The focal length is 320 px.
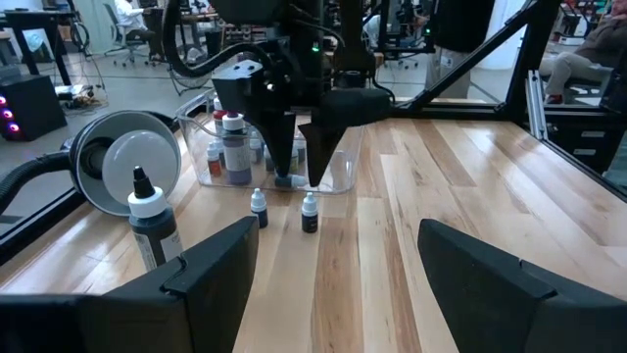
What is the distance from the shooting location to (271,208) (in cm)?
41.1

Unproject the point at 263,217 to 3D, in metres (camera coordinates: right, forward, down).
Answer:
(-0.062, 0.370, 0.044)

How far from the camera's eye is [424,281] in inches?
11.86

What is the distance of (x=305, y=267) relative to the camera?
0.318 m

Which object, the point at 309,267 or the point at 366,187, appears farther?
the point at 366,187

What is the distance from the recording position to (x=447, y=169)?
50.6 cm

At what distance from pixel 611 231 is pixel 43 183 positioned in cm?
71.7

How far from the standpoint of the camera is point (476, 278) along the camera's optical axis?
75 millimetres

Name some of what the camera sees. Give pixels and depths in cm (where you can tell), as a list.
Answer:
- clear tray (338, 176)
- larger dark dropper bottle (153, 221): 25.8 cm
- round lamp (122, 157): 36.0 cm

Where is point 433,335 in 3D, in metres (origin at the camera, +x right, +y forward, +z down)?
(0.094, 0.252, 0.125)

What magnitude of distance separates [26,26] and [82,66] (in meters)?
1.086

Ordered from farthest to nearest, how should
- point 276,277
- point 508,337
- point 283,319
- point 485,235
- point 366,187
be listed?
point 366,187, point 485,235, point 276,277, point 283,319, point 508,337

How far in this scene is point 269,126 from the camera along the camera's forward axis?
13.20 inches

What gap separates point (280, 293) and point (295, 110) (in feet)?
0.575

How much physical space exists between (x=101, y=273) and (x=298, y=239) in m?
0.199

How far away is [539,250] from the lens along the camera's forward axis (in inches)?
13.38

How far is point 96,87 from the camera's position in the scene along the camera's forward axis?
168.34 inches

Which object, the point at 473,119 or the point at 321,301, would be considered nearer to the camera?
the point at 321,301
